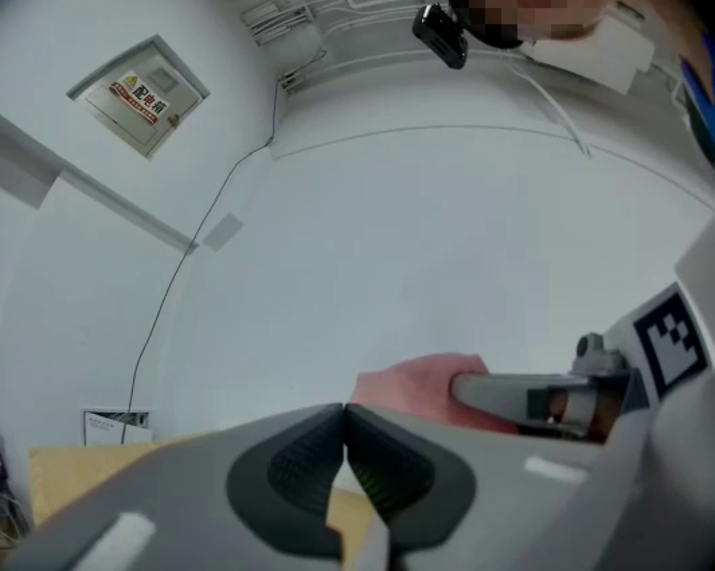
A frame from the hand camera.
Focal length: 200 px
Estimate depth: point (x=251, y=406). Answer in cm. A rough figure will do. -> 54 cm
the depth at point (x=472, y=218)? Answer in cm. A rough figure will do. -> 59 cm
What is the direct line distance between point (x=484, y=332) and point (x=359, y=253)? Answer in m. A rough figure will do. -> 0.42 m
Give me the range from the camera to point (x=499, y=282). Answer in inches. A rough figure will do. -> 20 in
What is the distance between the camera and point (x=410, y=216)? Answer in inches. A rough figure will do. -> 26 in
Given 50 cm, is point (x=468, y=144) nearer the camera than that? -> no
